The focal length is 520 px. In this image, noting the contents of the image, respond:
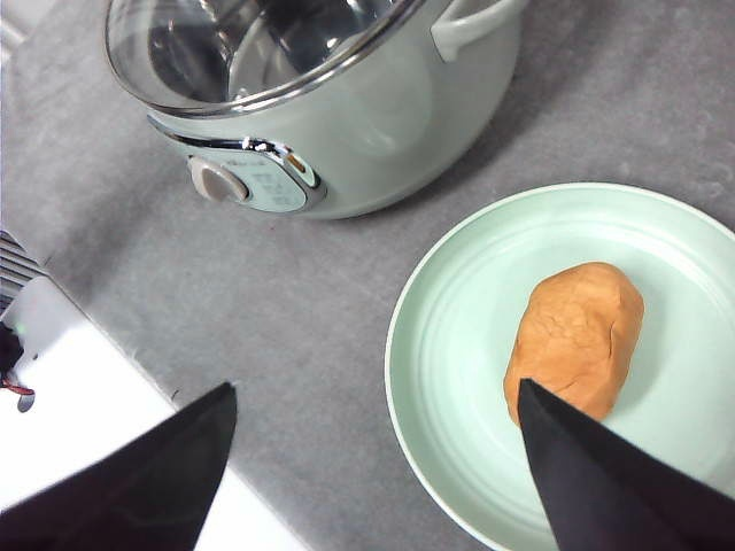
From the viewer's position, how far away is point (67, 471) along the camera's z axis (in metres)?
0.388

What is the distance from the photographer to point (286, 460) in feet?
1.074

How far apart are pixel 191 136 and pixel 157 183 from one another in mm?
200

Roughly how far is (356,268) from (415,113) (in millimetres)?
119

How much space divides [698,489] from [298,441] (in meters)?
0.280

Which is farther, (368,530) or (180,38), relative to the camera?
(180,38)

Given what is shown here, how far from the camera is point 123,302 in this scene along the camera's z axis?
0.431 meters

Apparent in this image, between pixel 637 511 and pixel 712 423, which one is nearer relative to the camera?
pixel 637 511

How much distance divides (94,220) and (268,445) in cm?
29.0

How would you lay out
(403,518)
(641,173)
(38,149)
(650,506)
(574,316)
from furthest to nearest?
(38,149) > (641,173) > (403,518) > (574,316) > (650,506)

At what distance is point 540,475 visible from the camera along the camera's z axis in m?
0.112

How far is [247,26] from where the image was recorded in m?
0.416

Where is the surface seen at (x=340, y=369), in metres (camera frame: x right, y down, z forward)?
(-0.024, 0.062, 0.337)

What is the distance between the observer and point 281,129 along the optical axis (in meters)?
0.270

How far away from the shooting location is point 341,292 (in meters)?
0.358

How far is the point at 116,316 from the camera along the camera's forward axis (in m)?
0.428

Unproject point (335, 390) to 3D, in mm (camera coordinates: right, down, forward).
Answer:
(-27, 75, 333)

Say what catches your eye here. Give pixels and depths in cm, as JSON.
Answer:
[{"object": "potato", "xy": [573, 333], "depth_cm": 23.4}, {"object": "plate", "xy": [447, 346], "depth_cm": 31.1}]
